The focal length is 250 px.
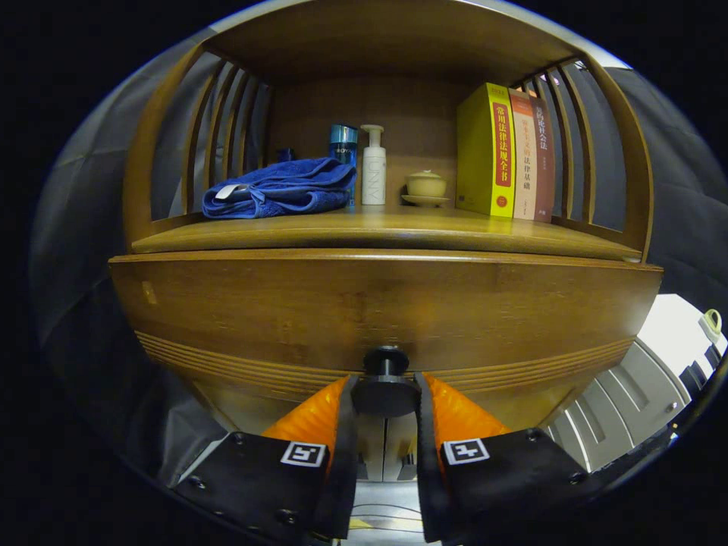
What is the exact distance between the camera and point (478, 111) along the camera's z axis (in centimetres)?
32.0

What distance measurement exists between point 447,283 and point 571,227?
0.309 meters

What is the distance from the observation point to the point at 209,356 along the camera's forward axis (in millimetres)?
190

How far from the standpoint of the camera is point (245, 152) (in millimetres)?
408

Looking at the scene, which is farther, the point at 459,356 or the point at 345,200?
the point at 345,200

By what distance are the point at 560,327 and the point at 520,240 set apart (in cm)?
9.1

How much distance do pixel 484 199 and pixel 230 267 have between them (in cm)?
37.6

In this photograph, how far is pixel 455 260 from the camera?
14.1 centimetres

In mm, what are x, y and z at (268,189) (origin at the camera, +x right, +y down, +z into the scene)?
(-114, -113, 262)

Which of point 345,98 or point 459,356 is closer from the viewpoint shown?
point 459,356

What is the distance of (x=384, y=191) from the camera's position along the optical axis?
491mm

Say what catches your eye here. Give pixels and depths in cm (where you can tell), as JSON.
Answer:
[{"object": "yellow book", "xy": [490, 152], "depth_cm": 31.5}, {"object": "white pump bottle", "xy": [373, 166], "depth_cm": 45.6}, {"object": "pale orange-topped book", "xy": [523, 155], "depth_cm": 29.9}, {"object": "blue cylindrical bottle", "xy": [343, 143], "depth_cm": 42.2}, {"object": "small square black-and-white marker", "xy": [303, 454]}, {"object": "saucer", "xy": [425, 200], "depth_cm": 44.2}]

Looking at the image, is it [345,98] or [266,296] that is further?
[345,98]

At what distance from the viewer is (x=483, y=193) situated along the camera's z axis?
0.360 m

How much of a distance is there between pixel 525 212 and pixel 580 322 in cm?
26.0

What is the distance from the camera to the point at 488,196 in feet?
1.129

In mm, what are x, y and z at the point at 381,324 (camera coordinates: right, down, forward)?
(11, 38, 159)

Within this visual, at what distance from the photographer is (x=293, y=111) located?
452 mm
